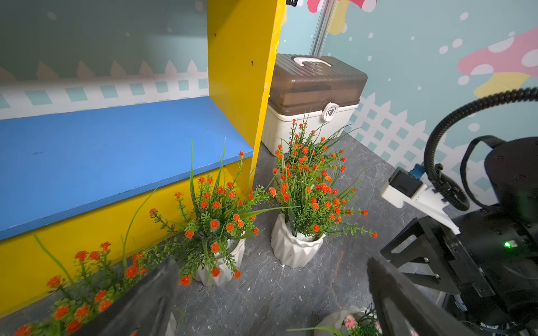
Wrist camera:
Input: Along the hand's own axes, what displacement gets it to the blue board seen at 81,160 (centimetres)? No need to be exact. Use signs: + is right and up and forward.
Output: [-25, -2, 16]
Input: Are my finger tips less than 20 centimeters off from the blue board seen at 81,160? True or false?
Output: false
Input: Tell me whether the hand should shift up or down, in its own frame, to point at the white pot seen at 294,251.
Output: down
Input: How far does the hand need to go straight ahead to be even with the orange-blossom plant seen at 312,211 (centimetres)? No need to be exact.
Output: 14
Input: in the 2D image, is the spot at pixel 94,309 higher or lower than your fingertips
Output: lower
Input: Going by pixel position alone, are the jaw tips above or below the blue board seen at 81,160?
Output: below
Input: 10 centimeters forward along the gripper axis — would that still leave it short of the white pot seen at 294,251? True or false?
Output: true
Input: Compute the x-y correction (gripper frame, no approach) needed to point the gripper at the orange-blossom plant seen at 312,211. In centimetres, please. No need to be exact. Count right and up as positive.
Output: [6, -9]
